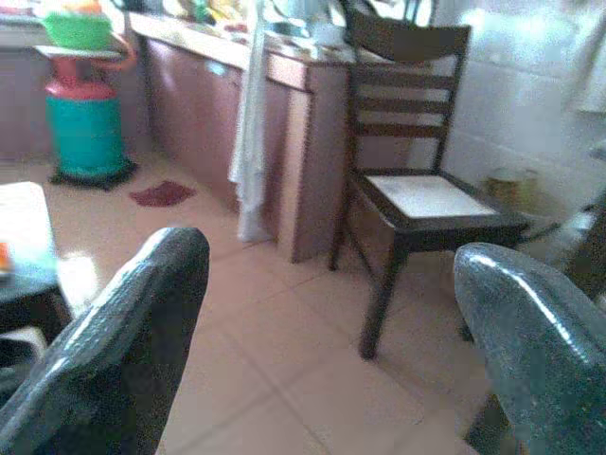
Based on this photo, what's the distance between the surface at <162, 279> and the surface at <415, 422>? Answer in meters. ~0.988 m
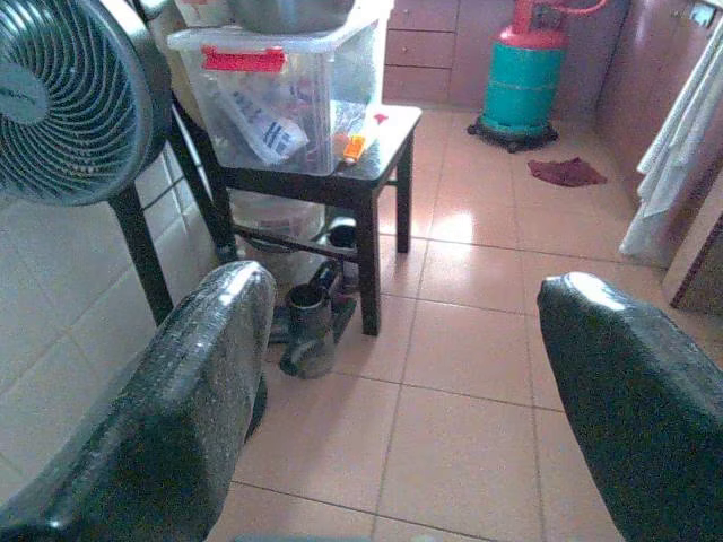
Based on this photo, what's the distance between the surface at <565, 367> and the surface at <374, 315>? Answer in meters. ~0.965 m
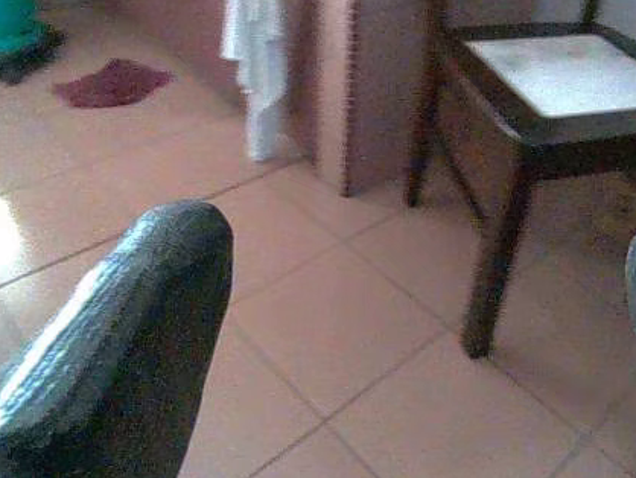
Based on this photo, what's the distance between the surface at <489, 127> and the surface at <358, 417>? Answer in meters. ~0.457 m
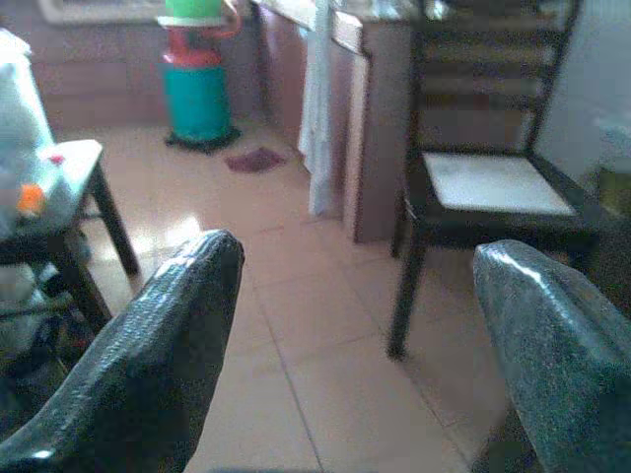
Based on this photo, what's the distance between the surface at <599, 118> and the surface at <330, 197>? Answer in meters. ~0.827 m
